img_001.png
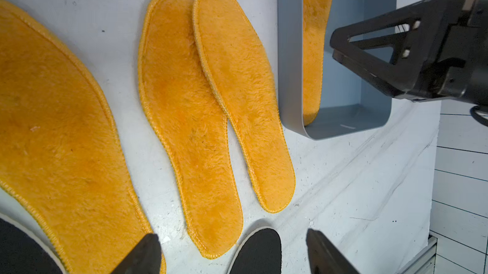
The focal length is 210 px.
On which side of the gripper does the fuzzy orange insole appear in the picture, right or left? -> left
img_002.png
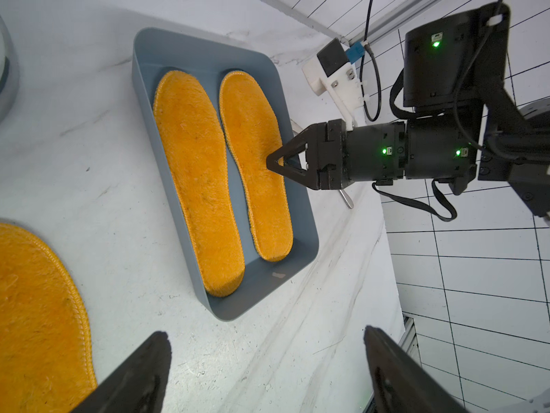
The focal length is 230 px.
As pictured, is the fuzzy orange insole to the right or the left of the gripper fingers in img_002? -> left
